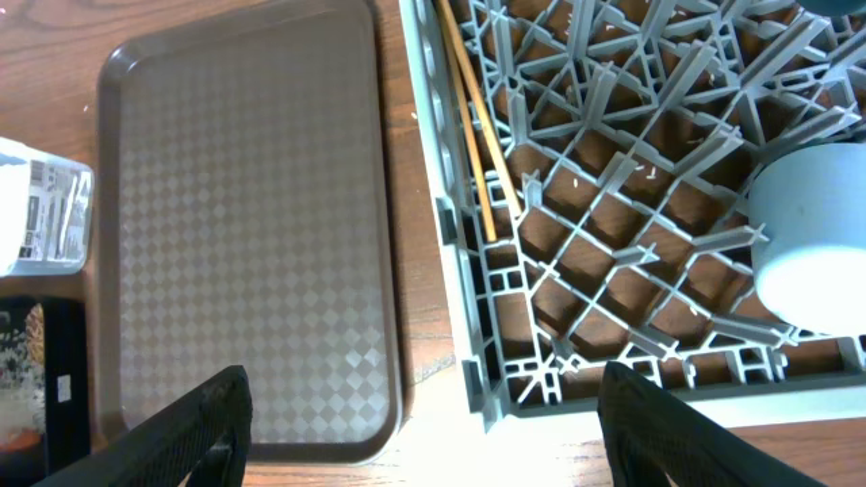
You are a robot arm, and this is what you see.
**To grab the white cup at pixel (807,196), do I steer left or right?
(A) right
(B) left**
(A) right

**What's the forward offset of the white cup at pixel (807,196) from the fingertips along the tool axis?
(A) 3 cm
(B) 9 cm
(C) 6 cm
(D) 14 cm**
(D) 14 cm

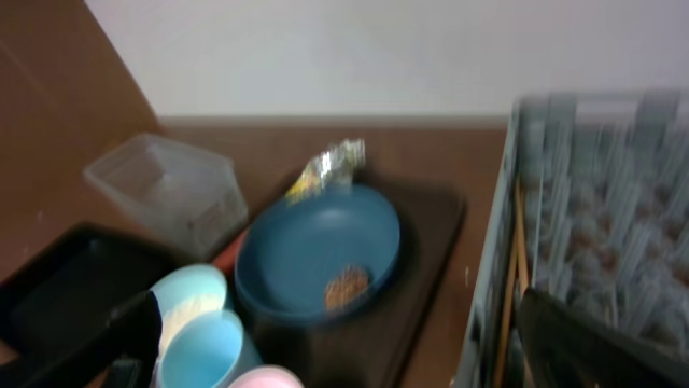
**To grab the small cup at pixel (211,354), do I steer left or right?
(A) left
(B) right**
(A) left

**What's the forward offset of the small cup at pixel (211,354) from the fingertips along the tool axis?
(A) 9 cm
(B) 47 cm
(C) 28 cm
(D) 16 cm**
(D) 16 cm

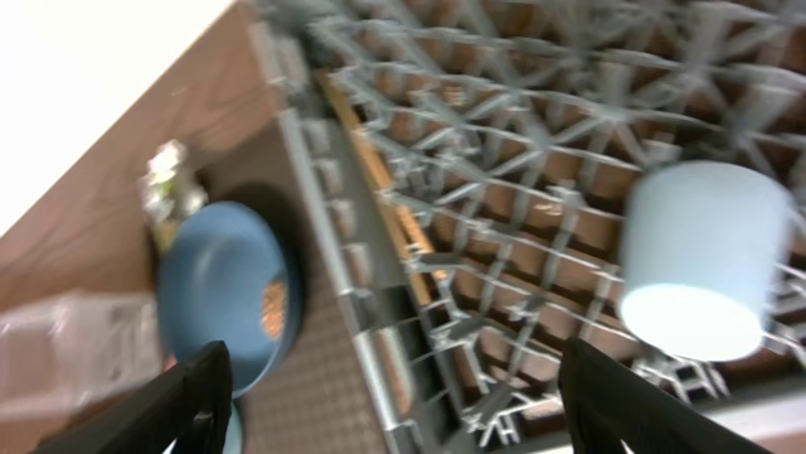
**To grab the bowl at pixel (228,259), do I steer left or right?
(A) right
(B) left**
(B) left

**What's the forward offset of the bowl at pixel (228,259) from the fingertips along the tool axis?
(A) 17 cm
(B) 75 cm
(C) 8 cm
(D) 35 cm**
(D) 35 cm

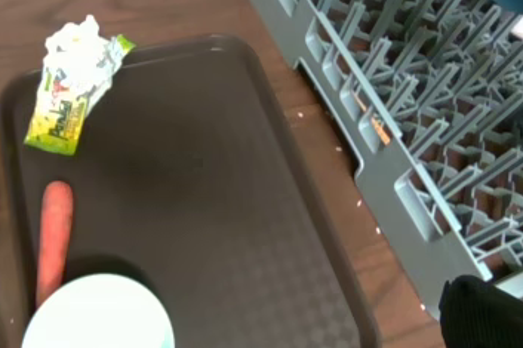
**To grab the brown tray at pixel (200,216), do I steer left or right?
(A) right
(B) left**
(B) left

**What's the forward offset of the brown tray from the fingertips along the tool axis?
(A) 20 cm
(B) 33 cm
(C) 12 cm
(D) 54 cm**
(B) 33 cm

